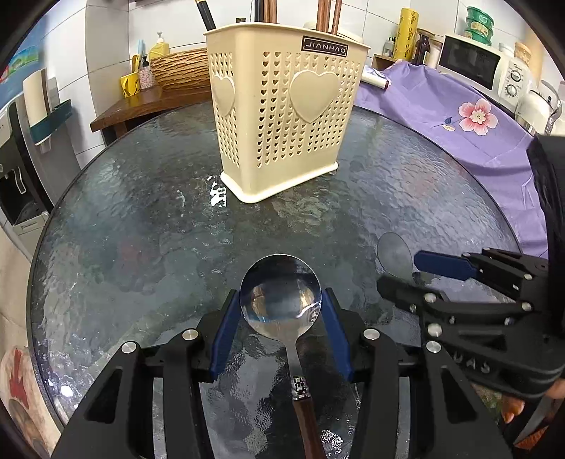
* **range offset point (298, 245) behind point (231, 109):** 37 millimetres
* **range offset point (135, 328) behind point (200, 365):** 55 millimetres
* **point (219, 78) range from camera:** 128 millimetres
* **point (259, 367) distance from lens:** 115 millimetres
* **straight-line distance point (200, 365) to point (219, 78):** 180 millimetres
